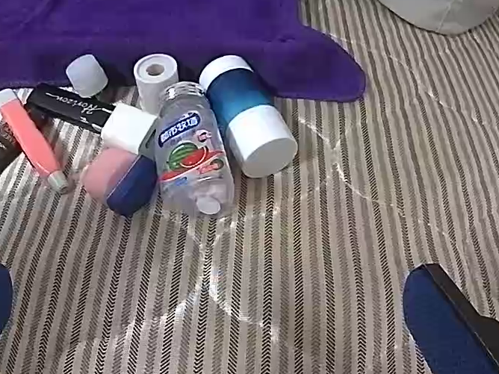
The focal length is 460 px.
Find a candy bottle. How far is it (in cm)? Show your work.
Location: (192, 148)
Opposite edges: (155, 157), (223, 145)
Apparent span = √((223 − 155)² + (157 − 145)²) = 69 px
Physical span ≈ 3.9 cm
Depth = focal length × physical span / apparent span = 460 × 3.9 / 69 = 26.0 cm
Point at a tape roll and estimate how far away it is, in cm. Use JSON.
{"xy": [157, 77], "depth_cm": 29.0}
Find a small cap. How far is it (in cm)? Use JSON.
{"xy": [86, 72], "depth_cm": 29.7}
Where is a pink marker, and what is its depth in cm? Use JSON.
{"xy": [31, 136], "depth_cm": 27.8}
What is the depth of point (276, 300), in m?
0.22
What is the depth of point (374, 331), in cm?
20.6
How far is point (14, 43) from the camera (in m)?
0.31
